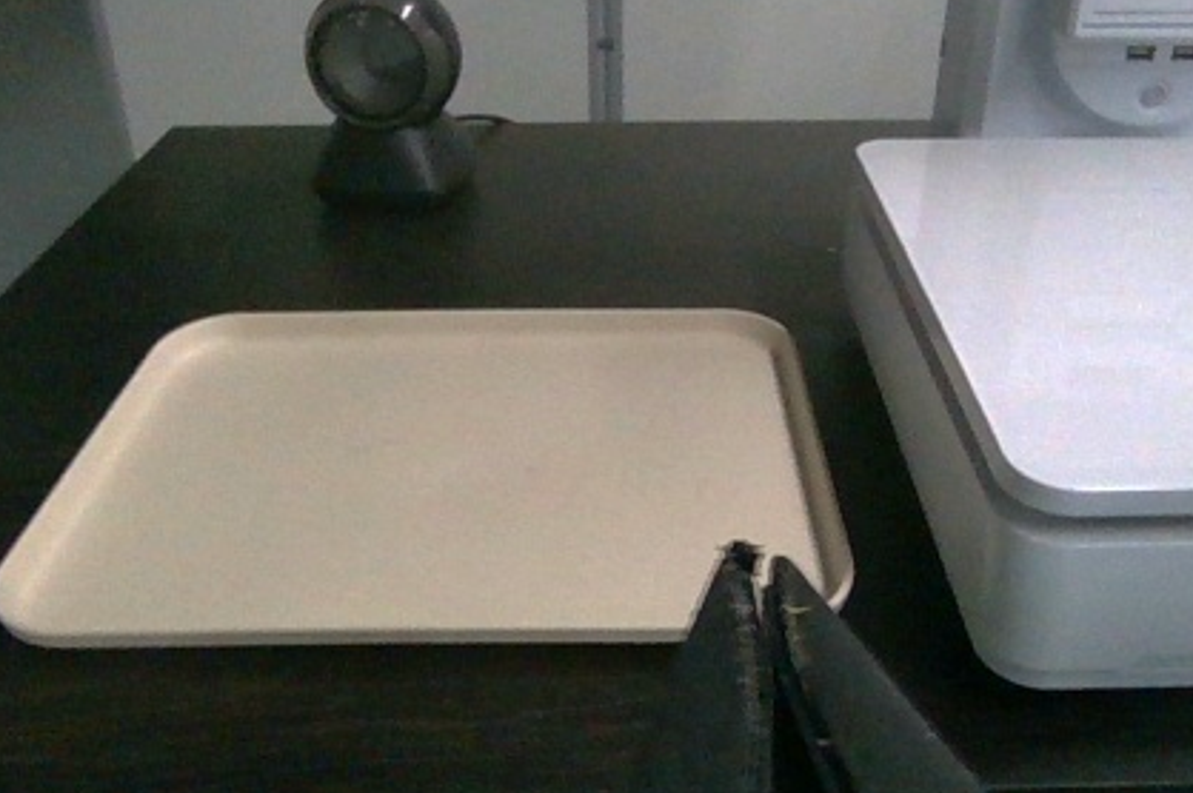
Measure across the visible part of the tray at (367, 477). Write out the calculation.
Actual size ≈ 30.2 cm
Endpoints: (60, 480), (824, 473)
Size in pixels = √((824 − 60)² + (480 − 473)²) = 764 px
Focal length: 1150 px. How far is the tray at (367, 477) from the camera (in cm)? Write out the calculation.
Distance from the camera = focal length × actual size ÷ size in pixels = 1150 × 30.2 ÷ 764 = 45.5 cm
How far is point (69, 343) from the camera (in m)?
0.569
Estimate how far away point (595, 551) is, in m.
0.426
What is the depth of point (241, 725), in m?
0.359
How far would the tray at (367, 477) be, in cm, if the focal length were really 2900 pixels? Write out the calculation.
Distance from the camera = focal length × actual size ÷ size in pixels = 2900 × 30.2 ÷ 764 = 114.6 cm
